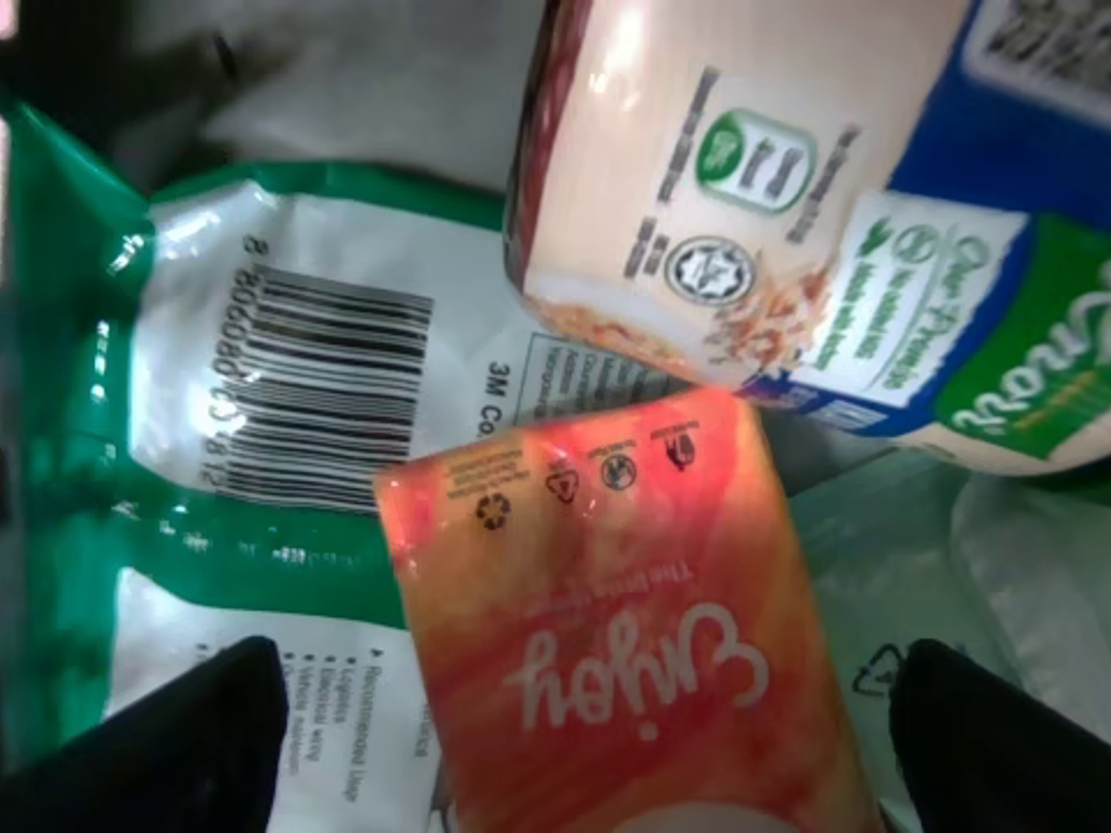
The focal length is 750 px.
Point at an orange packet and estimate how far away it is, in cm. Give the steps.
Position in the image: (612, 625)
Edge pixels: (427, 696), (814, 601)
Apparent size = √((814 − 427)² + (696 − 601)²) = 398 px
Real size ≈ 4.9 cm
Distance from the camera = focal length × real size / apparent size = 750 × 4.9 / 398 = 9.2 cm
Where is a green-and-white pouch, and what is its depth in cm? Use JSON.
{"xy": [276, 394], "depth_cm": 11.6}
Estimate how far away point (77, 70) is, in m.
0.10
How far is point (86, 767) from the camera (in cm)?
6.5
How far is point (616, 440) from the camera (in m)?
0.09
